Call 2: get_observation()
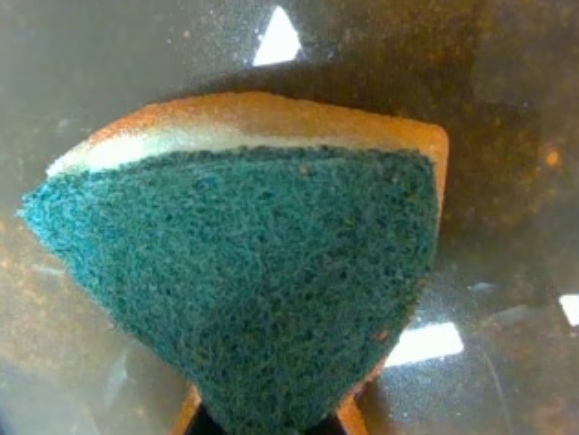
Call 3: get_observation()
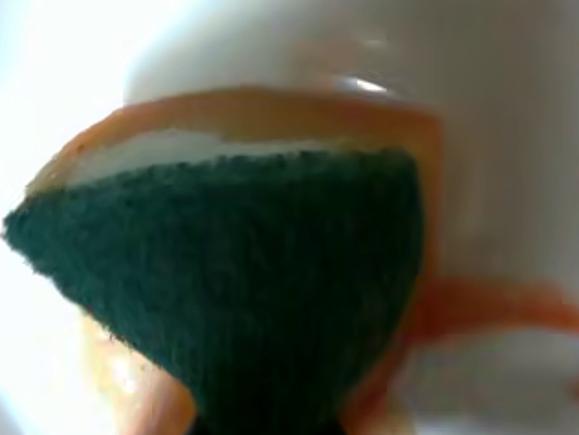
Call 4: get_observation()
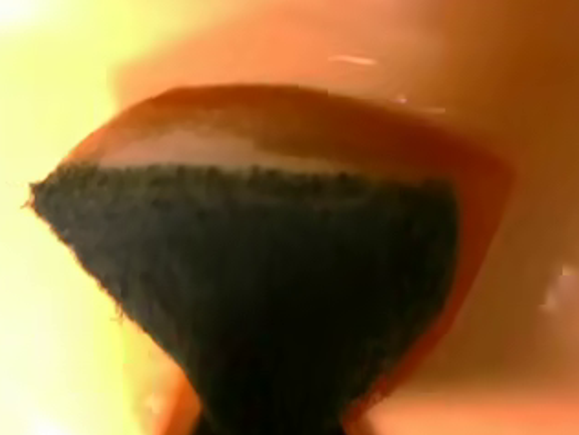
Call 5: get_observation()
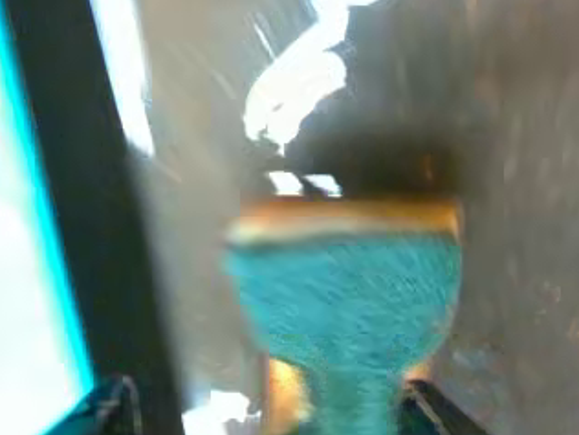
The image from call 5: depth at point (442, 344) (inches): 7
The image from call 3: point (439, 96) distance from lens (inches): 3
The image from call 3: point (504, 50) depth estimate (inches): 3
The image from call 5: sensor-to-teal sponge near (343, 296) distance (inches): 6
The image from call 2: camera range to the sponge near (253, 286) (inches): 3
